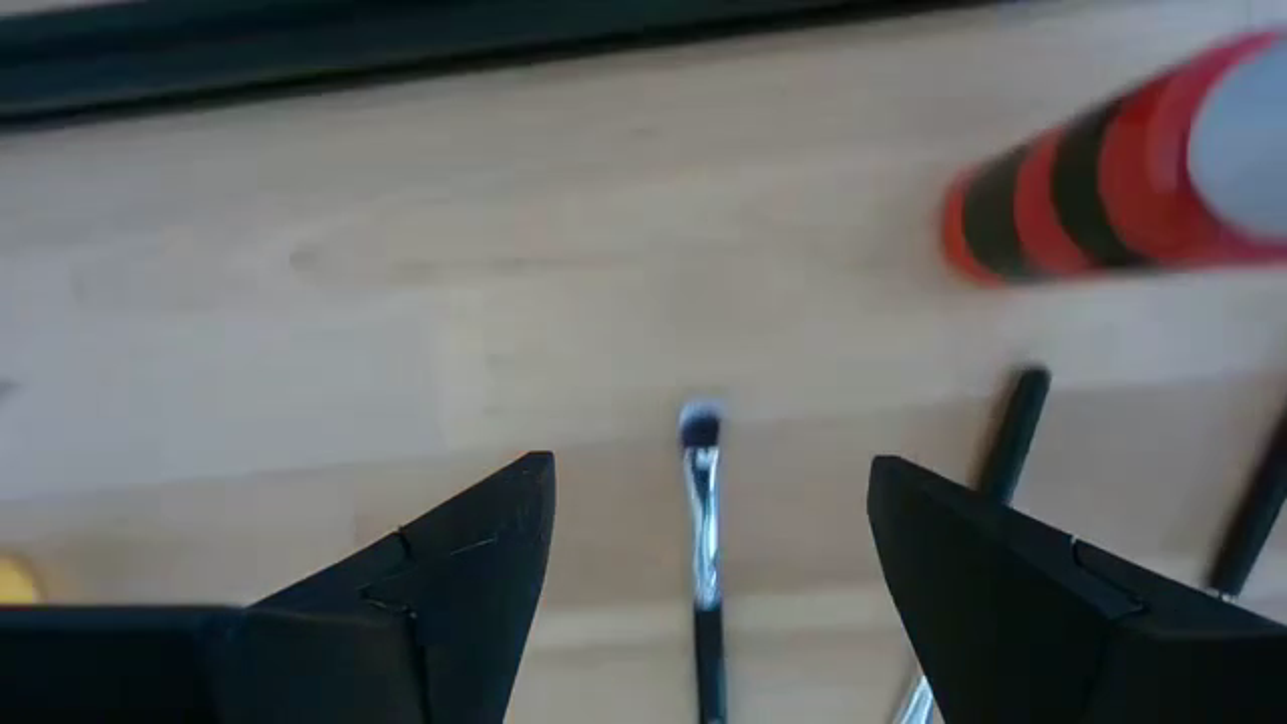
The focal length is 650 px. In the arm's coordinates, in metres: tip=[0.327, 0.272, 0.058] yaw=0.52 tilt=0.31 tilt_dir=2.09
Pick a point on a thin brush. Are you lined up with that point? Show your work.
Thin brush: pixel (698, 415)
Going straight down, the gripper lands at: (689, 432)
Offset right in the image ≈ 0.002 m
Offset up in the image ≈ 0.004 m
Image right, in the arm's axes = (cos(yaw), sin(yaw)) = (cos(0.52), sin(0.52)) = (0.868, 0.497)
Image up, in the arm's axes = (-sin(yaw), cos(yaw)) = (-0.497, 0.868)
Move = offset right × image right + offset up × image up = 0.002 × (0.868, 0.497) + 0.004 × (-0.497, 0.868) = (0.000, 0.004) m
Goal = tip + move = (0.327, 0.272) + (0.000, 0.004) = (0.327, 0.276) m
Distance to move = √(0.000² + 0.004²) = 0.004 m
Lined up (within 0.02 m)? 0.004 < 0.02, so yes
